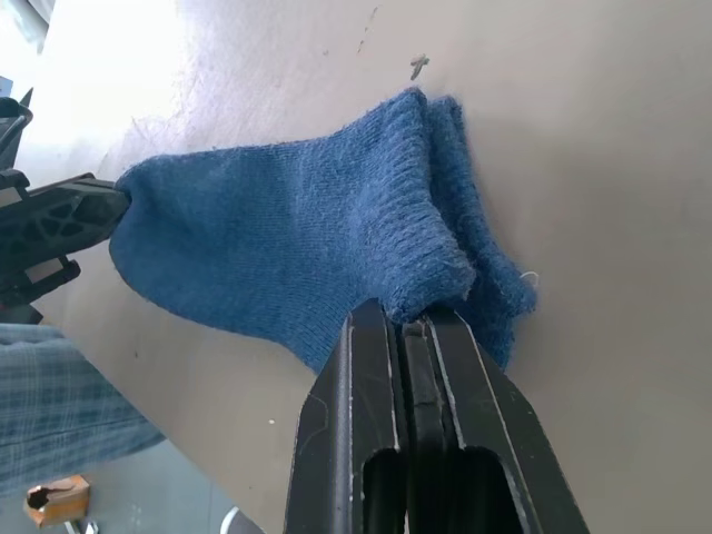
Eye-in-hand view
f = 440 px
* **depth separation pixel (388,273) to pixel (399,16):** 0.092 m
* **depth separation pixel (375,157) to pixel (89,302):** 0.214 m
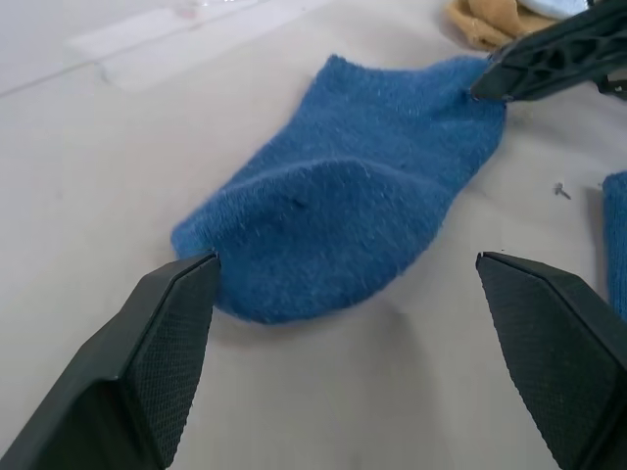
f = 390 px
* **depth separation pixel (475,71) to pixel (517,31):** 0.062 m
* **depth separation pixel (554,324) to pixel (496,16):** 0.184 m
